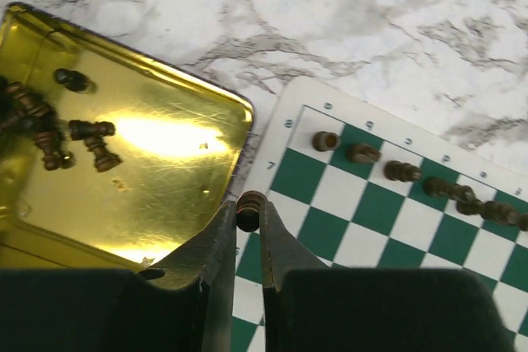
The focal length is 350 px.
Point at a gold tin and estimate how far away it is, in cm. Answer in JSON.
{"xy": [17, 215], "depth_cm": 26.3}
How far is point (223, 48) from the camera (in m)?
0.27
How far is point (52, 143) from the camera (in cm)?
25.0
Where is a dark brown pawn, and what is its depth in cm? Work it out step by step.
Location: (106, 160)
Endpoints: (94, 136), (110, 168)
Apparent size = sqrt((110 - 94)**2 + (168 - 136)**2) = 36 px
Actual size ~ 2.7 cm
Depth = focal length * actual size / apparent size = 350 * 2.7 / 36 = 26.3 cm
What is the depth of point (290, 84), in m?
0.28
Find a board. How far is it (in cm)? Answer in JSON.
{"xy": [367, 220], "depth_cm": 29.0}
